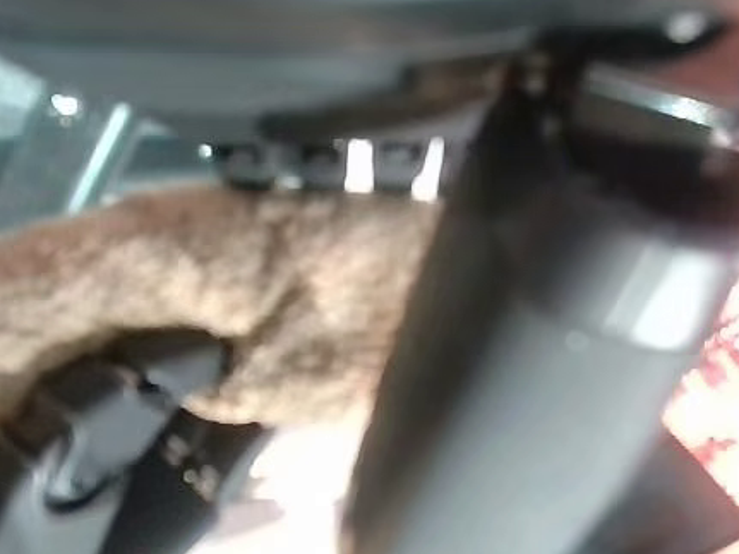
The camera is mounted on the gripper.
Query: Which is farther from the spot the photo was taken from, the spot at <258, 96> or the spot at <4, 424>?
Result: the spot at <4, 424>
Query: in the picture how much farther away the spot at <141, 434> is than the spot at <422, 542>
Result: 4.1 cm
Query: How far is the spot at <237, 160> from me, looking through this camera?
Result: 10.4 cm
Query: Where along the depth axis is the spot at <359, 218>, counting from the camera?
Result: 11.1 cm
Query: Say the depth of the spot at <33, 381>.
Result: 10.4 cm
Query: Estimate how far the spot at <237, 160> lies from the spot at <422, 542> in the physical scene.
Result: 7.7 cm
